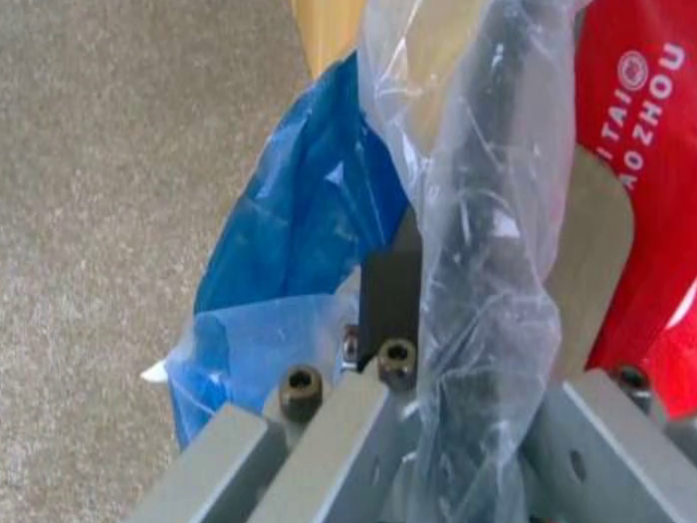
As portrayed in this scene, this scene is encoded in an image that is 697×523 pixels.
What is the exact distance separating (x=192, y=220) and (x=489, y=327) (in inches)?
16.41

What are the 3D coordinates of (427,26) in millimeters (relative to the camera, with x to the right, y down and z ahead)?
(20, -45, 122)

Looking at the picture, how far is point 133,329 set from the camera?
438 millimetres

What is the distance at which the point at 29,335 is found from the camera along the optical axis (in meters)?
0.432

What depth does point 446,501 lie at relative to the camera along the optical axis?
0.091 metres

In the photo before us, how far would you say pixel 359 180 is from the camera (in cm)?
16.6

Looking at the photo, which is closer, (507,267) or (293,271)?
(507,267)

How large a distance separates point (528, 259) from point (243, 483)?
0.062 meters

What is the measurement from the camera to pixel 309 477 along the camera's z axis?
7.4cm

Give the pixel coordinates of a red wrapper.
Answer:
(681, 101)

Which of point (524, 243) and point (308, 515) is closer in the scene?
point (308, 515)

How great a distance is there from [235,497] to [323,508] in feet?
0.054

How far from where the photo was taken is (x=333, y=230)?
16.7cm

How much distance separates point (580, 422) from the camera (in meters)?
0.083

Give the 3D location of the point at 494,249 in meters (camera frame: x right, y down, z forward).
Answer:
(0.029, -0.002, 0.096)

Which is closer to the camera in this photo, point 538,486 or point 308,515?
point 308,515

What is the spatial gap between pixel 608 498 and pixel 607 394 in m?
0.014

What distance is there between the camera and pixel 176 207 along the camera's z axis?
47.3 cm
